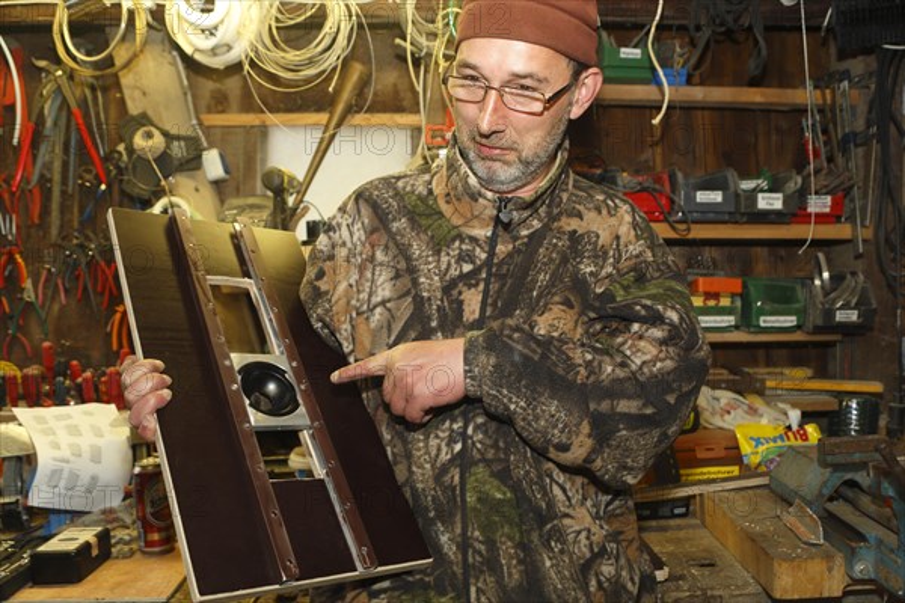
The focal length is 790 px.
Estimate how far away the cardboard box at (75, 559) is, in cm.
169.1
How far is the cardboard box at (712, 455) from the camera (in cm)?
235.7
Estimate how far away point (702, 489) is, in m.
2.203
